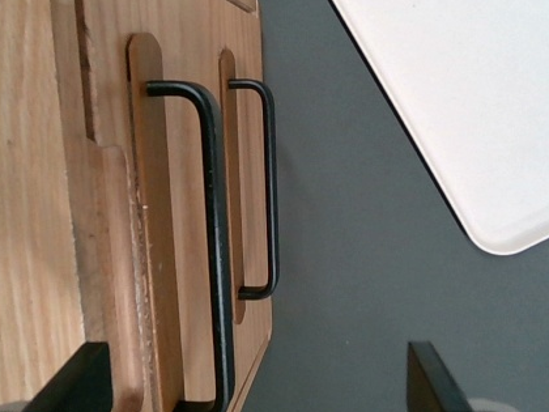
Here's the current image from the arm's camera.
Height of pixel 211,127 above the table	10.8 in
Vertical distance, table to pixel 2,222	13.0 in
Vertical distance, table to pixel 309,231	0.0 in
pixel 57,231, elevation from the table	13.1 in
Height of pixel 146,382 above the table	11.7 in
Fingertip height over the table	13.7 in
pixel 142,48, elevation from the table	10.8 in
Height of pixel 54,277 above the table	13.1 in
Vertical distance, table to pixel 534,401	0.0 in
